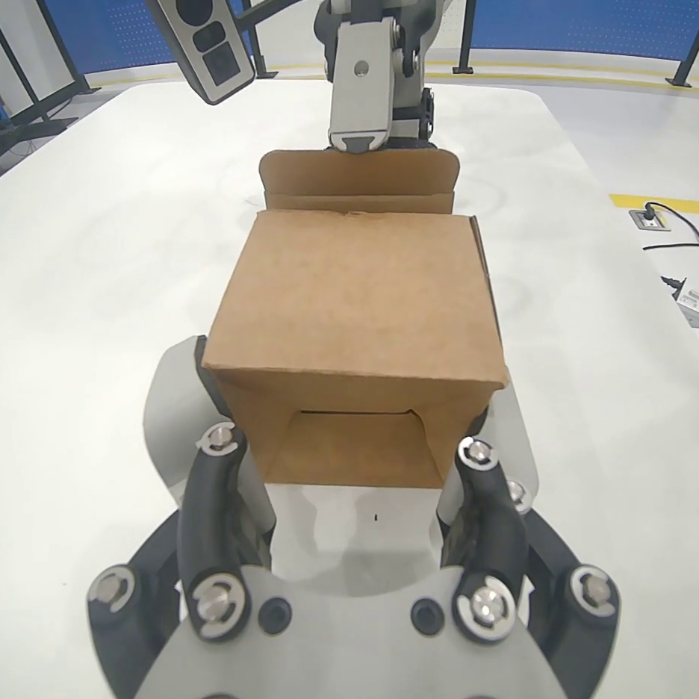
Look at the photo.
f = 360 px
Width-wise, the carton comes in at 8.0 centimetres.
